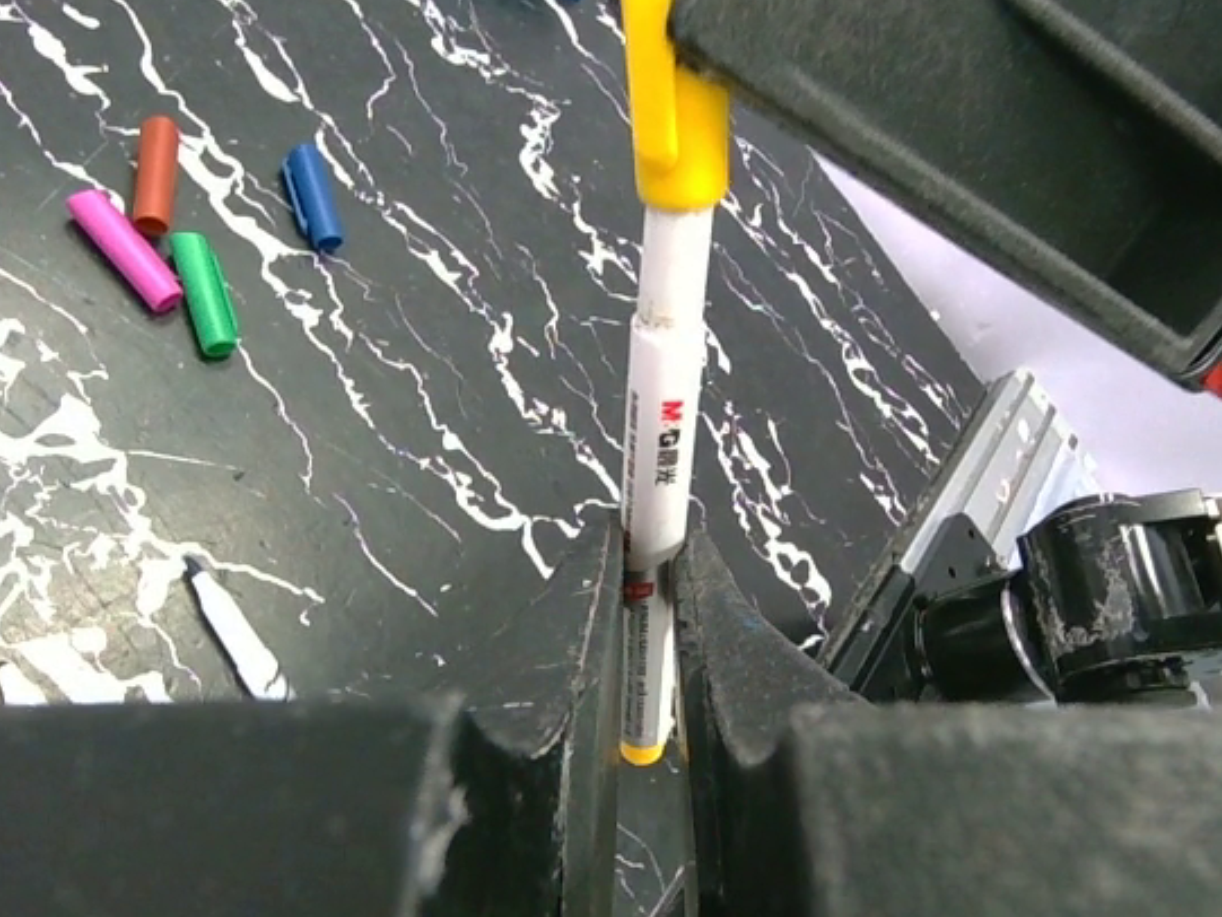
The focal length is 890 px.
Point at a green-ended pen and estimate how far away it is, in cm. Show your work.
Pixel: (206, 287)
Endpoints: (188, 234), (225, 355)
Size in pixels = √((225 - 188)² + (355 - 234)²) = 127 px
Actual size ≈ 4.3 cm
Distance = focal length × actual size / size in pixels = 890 × 4.3 / 127 = 30.1 cm
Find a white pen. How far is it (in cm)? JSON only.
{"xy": [251, 658], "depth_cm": 25.7}
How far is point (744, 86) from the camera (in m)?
0.09
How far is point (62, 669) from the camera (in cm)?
23.2
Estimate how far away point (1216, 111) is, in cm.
11.4
